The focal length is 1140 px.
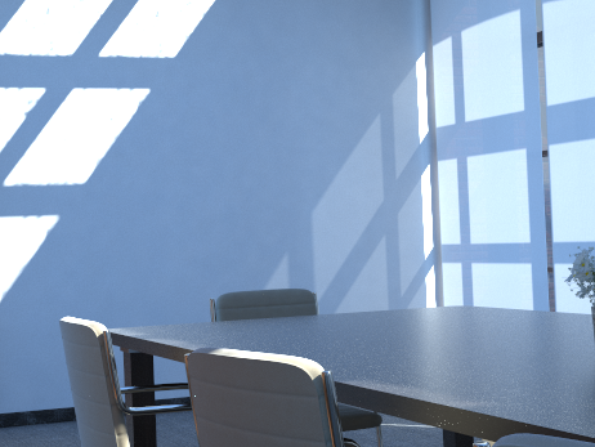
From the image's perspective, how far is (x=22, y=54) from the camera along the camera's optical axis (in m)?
7.41

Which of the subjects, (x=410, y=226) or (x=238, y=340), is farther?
(x=410, y=226)

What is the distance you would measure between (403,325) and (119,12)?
403 centimetres

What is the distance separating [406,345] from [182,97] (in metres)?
4.54

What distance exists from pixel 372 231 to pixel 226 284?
1.23 metres

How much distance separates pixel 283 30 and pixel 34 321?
275cm

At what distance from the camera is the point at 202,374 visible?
8.71 feet

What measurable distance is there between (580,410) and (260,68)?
609 centimetres

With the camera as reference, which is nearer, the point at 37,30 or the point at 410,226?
the point at 37,30

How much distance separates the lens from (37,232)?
7.43 m

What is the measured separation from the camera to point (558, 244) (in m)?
7.45

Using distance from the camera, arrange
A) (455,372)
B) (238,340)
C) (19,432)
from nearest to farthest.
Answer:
1. (455,372)
2. (238,340)
3. (19,432)

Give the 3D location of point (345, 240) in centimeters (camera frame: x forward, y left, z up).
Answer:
(842, -35, -12)

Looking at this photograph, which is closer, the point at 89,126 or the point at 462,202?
the point at 89,126

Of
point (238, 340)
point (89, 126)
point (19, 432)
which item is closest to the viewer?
point (238, 340)

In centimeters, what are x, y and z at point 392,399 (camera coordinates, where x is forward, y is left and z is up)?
(260, -21, -40)

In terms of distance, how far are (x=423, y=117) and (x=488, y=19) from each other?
1.00 m

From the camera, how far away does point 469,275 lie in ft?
27.4

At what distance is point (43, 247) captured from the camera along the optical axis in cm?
744

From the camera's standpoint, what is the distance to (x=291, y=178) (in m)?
8.24

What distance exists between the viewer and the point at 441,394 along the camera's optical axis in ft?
8.44

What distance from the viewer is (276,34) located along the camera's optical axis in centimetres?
822

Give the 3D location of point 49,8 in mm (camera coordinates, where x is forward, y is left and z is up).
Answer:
(7502, 1653, 1439)
